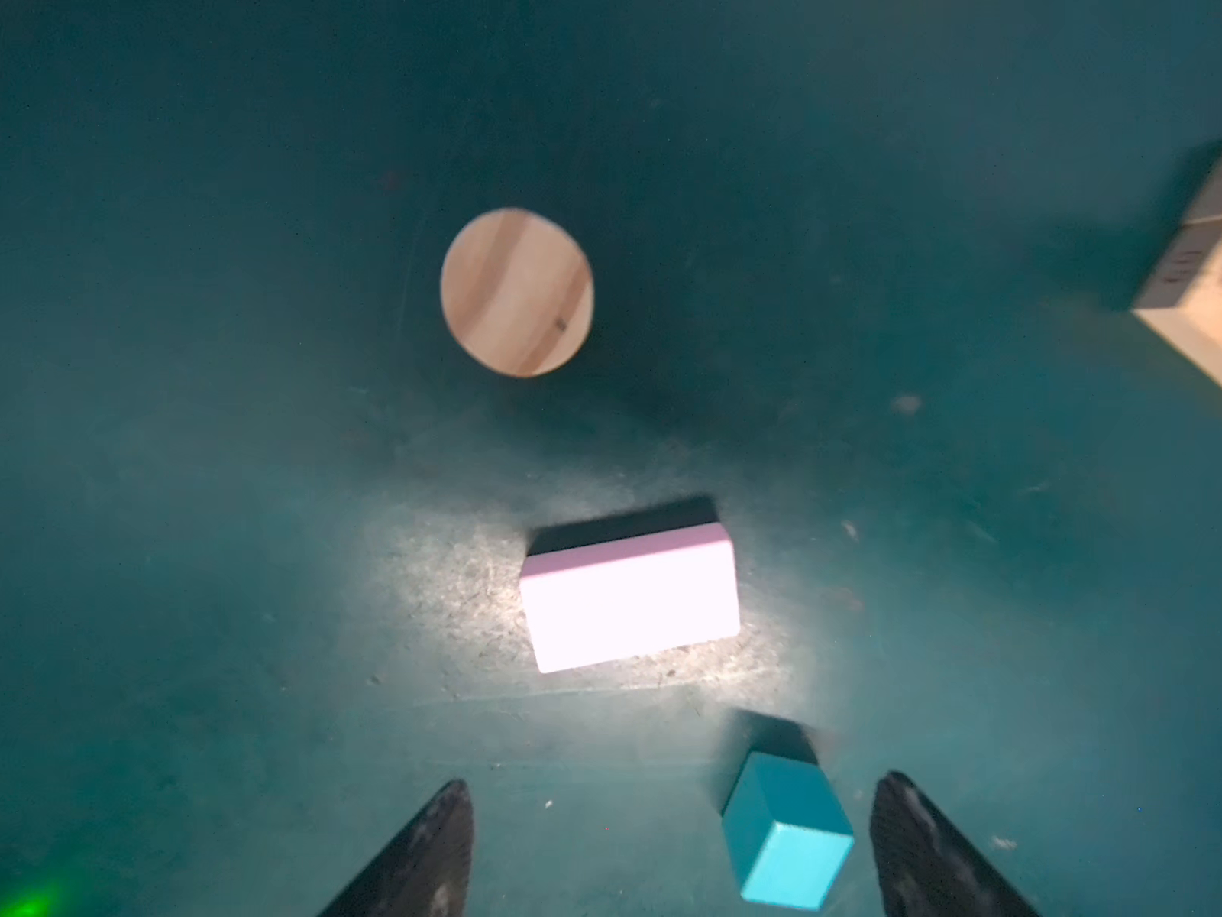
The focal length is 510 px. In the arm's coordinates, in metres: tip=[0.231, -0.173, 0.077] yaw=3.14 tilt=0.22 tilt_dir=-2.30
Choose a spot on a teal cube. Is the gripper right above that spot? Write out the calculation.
Teal cube: at (786, 826)
Spot straight below the gripper: (638, 635)
Offset right in the image ≈ 0.043 m
Offset up in the image ≈ -0.060 m
Image right, in the arm's axes = (cos(yaw), sin(yaw)) = (cos(3.14), sin(3.14)) = (-1.000, 0.002)
Image up, in the arm's axes = (-sin(yaw), cos(yaw)) = (-0.002, -1.000)
Move = offset right × image right + offset up × image up = 0.043 × (-1.000, 0.002) + (-0.060) × (-0.002, -1.000) = (-0.043, 0.060) m
Target = tip + move = (0.231, -0.173) + (-0.043, 0.060) = (0.188, -0.113) m
Length of the move = √((-0.043)² + 0.060²) = 0.074 m
Lined up (within 0.02 m)? 0.074 ≥ 0.02, so no
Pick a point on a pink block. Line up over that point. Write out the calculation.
Pink block: at (633, 597)
Spot straight below the gripper: (638, 635)
Offset right in the image ≈ -0.001 m
Offset up in the image ≈ 0.011 m
Image right, in the arm's axes = (cos(yaw), sin(yaw)) = (cos(3.14), sin(3.14)) = (-1.000, 0.002)
Image up, in the arm's axes = (-sin(yaw), cos(yaw)) = (-0.002, -1.000)
Move = offset right × image right + offset up × image up = -0.001 × (-1.000, 0.002) + 0.011 × (-0.002, -1.000) = (0.001, -0.011) m
Target = tip + move = (0.231, -0.173) + (0.001, -0.011) = (0.232, -0.184) m
Length of the move = √(0.001² + (-0.011)²) = 0.011 m
Lined up before moving (within 0.02 m)? 0.011 < 0.02, so yes
